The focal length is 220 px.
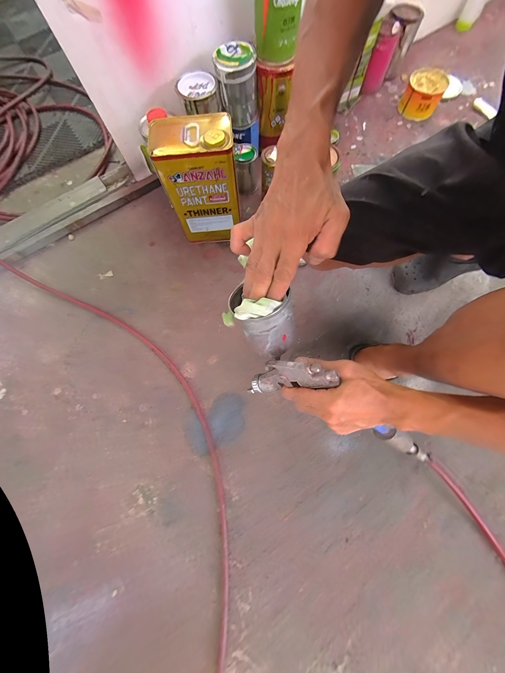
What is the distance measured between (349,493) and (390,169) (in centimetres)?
60.3

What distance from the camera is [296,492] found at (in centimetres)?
48.2

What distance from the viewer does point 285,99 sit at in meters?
0.621

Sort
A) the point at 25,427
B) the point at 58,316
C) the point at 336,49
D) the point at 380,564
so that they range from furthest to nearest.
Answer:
the point at 58,316
the point at 25,427
the point at 380,564
the point at 336,49

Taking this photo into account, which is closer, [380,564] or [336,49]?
[336,49]

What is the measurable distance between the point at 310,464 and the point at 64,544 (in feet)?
1.847

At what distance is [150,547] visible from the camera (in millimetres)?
470

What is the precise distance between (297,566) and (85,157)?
4.509ft

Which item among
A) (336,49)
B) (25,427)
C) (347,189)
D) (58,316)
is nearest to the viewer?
(336,49)

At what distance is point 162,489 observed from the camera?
498 mm

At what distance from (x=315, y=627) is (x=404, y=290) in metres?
0.742

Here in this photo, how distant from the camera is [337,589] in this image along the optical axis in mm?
435

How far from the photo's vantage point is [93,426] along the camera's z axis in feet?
1.794

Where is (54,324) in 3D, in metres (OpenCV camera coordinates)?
(-0.559, -0.033, 0.632)

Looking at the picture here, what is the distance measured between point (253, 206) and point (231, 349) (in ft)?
1.545

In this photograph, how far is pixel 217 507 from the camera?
478 millimetres

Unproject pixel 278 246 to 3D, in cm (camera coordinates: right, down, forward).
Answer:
(2.9, -9.9, 24.8)

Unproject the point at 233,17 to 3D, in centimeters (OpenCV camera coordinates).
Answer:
(-4.7, -79.7, 56.0)

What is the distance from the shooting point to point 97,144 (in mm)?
817

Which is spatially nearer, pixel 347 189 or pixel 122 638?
pixel 347 189

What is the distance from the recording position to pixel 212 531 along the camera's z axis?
1.541ft

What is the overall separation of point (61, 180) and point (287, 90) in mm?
814

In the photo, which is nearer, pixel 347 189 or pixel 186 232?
pixel 347 189
